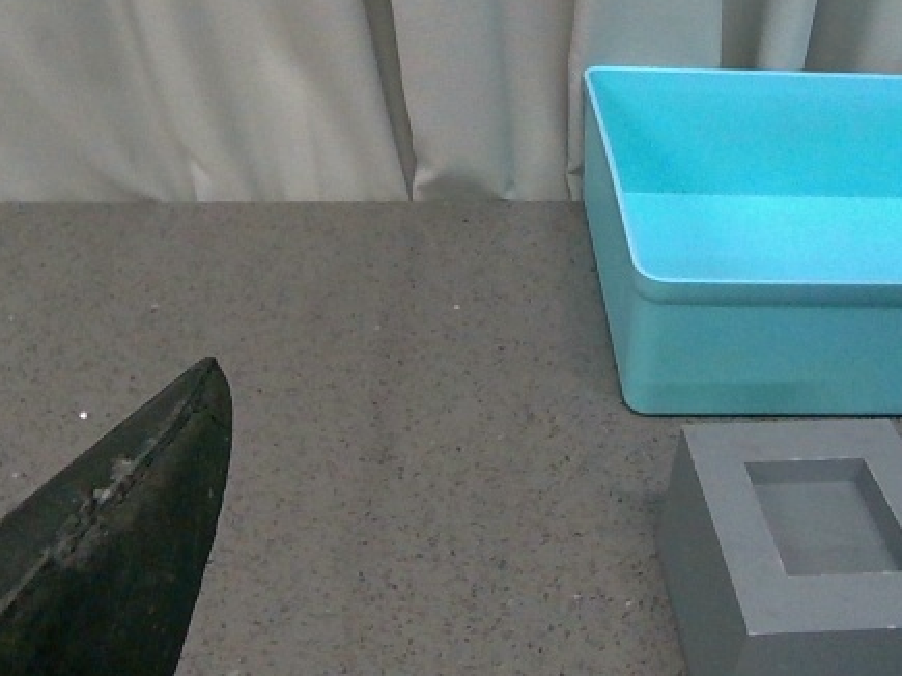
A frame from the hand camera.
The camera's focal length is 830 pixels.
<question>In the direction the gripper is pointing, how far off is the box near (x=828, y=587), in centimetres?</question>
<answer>10.4 cm in the pointing direction.</answer>
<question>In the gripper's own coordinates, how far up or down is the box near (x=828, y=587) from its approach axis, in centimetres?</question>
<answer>Roughly 18.3 cm down.</answer>
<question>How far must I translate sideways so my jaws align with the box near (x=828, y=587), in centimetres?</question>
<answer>10.7 cm right, more or less.</answer>
